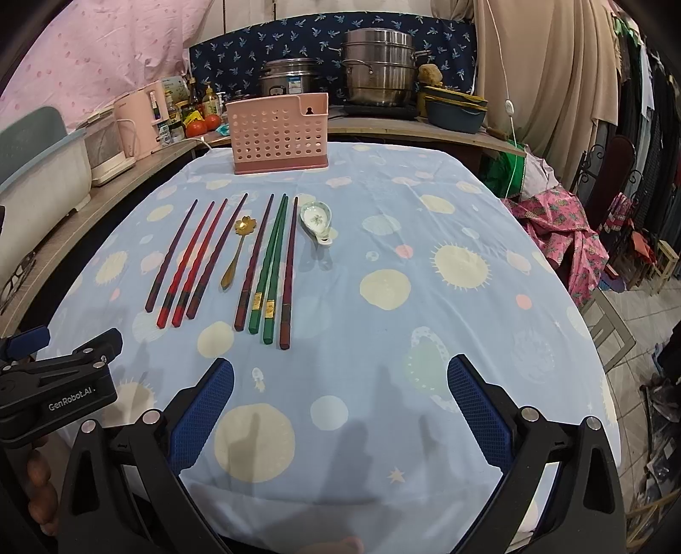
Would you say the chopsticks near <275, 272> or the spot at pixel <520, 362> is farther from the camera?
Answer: chopsticks near <275, 272>
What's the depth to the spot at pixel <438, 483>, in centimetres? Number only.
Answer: 11.8
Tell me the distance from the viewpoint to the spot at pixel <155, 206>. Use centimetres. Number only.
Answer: 37.6
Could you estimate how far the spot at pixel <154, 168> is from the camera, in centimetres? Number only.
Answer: 46.1
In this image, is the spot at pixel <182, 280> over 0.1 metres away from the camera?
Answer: Yes.
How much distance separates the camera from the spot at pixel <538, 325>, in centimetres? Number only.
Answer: 19.9
